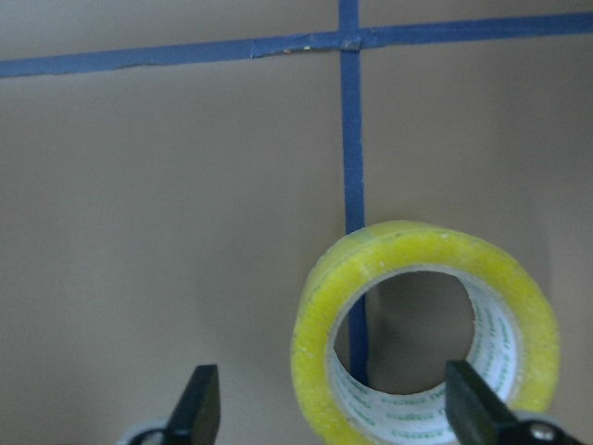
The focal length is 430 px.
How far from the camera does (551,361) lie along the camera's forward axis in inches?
6.84

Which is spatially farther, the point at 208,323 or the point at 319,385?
the point at 208,323

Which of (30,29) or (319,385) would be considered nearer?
(319,385)

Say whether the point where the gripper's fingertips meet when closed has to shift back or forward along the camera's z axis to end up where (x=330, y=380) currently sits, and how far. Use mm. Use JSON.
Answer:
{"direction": "forward", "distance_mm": 26}

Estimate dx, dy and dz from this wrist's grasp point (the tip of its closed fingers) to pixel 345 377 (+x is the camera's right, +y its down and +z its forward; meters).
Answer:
(0.011, 0.019, 0.056)

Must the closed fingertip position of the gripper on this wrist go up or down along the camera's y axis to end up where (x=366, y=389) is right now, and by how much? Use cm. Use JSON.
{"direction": "down", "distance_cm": 2.9}

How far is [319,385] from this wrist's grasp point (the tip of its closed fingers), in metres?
0.027

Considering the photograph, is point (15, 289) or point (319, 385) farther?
point (15, 289)

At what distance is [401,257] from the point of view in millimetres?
174

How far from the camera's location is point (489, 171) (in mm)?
218

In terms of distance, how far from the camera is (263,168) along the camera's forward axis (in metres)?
0.224

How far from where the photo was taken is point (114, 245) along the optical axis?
0.763ft

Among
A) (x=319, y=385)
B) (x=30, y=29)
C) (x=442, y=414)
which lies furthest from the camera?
(x=30, y=29)

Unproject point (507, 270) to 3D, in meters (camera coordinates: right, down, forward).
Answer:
(0.082, 0.020, 0.172)

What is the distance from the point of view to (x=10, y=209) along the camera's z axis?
9.21 inches

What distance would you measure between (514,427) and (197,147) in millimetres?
184

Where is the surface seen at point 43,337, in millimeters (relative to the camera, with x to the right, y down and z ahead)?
(-145, 66, 239)

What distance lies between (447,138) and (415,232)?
6.9 centimetres

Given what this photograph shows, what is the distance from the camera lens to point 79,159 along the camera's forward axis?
22.9cm

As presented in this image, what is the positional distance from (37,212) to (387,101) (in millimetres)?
197

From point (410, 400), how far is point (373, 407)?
2.4cm

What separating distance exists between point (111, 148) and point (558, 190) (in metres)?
0.233

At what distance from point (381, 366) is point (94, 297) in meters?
0.161

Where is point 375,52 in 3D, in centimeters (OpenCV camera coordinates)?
(3.7, -8.4, 21.6)

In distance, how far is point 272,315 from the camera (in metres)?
0.231

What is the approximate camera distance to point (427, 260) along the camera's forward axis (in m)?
0.173

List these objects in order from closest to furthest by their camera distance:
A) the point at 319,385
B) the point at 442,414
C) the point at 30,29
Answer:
the point at 442,414, the point at 319,385, the point at 30,29
